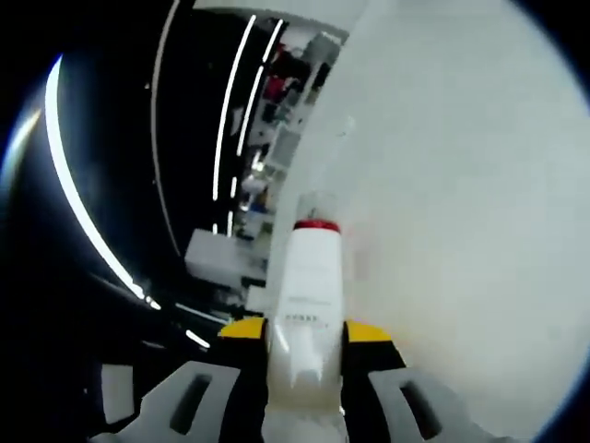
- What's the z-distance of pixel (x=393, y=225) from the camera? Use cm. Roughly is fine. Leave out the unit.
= 14
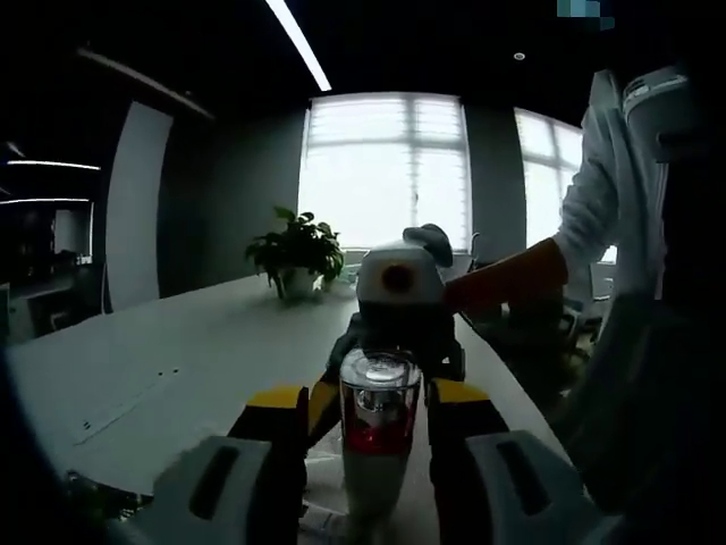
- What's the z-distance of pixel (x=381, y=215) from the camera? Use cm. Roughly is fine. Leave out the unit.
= 235
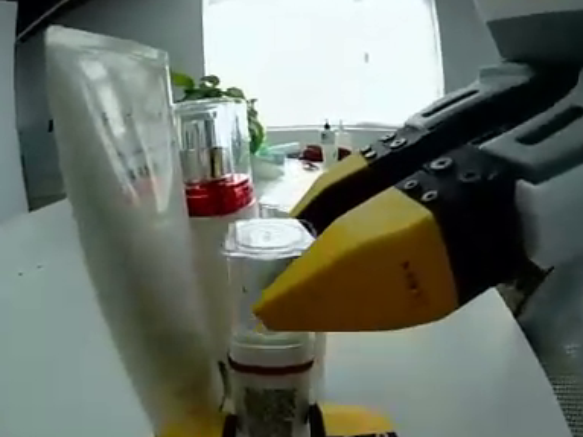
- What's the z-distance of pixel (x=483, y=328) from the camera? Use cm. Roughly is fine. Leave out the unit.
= 23
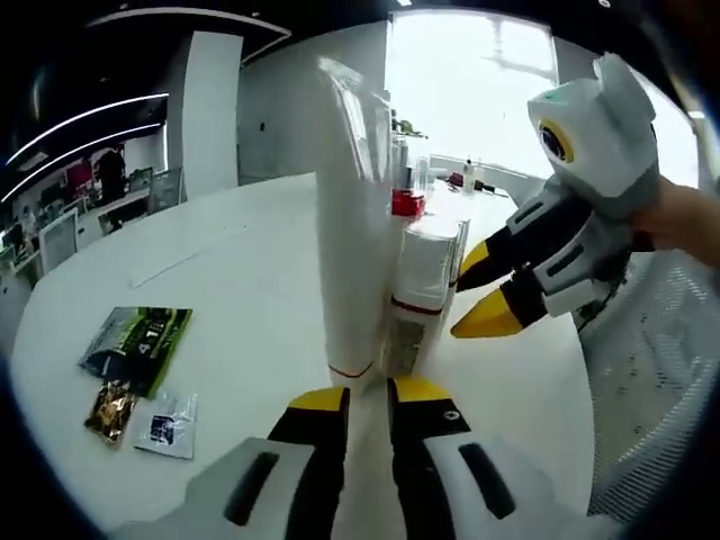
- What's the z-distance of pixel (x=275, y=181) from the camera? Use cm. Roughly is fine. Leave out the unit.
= 100
